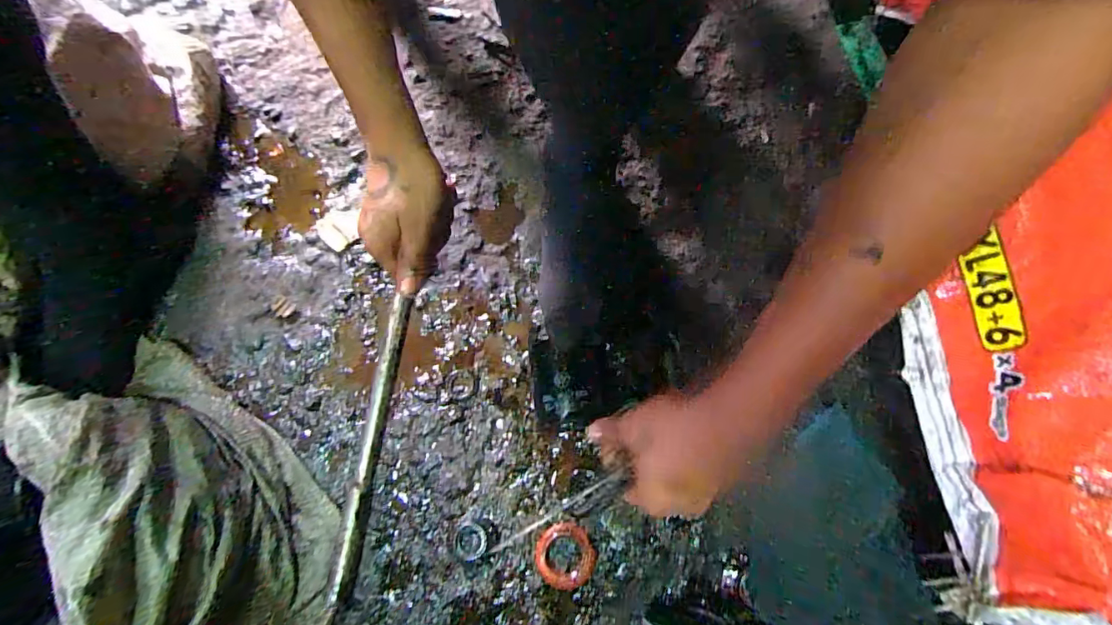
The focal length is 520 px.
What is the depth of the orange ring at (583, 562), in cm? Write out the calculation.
Endpoints: (565, 520), (565, 591)
Real size ≈ 6.5 cm
Size in the image = 591 − 520 = 71 px
Distance = focal length × real size ÷ size in the image = 520 × 6.5 ÷ 71 = 47.6 cm
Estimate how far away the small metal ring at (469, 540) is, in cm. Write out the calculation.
Endpoints: (471, 523), (471, 562)
Real size ≈ 3.6 cm
Size in the image = 562 − 523 = 39 px
Distance = focal length × real size ÷ size in the image = 520 × 3.6 ÷ 39 = 48.0 cm
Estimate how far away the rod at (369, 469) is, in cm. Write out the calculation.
Endpoints: (402, 294), (336, 607)
Real size ≈ 22.7 cm
Size in the image = √((402 − 336)² + (607 − 294)²) = 320 px
Distance = focal length × real size ÷ size in the image = 520 × 22.7 ÷ 320 = 36.9 cm
